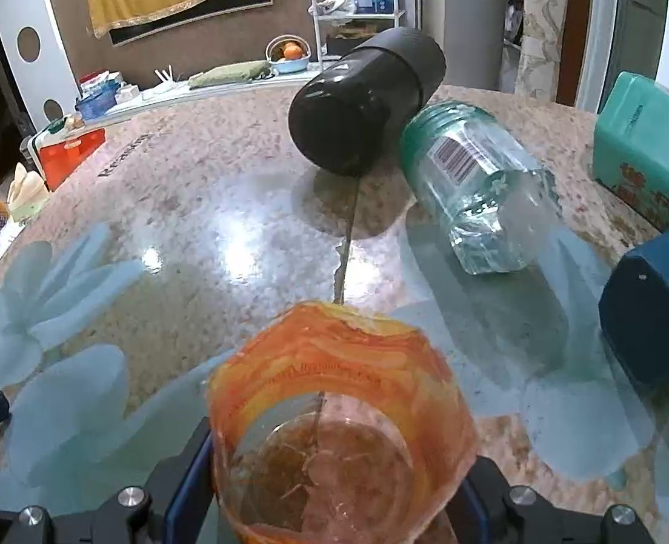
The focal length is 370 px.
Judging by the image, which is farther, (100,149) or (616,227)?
(100,149)

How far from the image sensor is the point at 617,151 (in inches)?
7.55

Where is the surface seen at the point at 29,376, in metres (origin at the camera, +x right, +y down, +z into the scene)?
(-0.175, 0.052, 0.153)

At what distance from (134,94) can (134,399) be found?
2266 mm

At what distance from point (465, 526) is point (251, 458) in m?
0.081

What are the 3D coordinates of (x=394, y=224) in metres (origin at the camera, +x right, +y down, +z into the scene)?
(0.034, -0.027, 0.206)

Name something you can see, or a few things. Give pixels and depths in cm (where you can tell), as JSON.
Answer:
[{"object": "black bottle", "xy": [366, 102], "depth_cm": 20.4}, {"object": "green lid", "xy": [429, 128], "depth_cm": 17.2}, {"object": "teal box", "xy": [657, 150]}]

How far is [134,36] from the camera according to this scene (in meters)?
1.632

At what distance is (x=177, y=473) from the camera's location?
7.7 centimetres

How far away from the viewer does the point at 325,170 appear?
0.244 meters

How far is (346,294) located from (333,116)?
0.109 metres

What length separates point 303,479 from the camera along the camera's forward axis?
0.115 meters

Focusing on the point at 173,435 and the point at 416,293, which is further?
the point at 416,293

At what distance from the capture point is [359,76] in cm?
20.9

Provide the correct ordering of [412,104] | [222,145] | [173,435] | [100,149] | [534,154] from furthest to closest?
[100,149] → [222,145] → [534,154] → [412,104] → [173,435]

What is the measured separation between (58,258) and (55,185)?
2.126 ft

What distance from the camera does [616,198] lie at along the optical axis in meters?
0.224

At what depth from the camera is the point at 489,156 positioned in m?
0.140
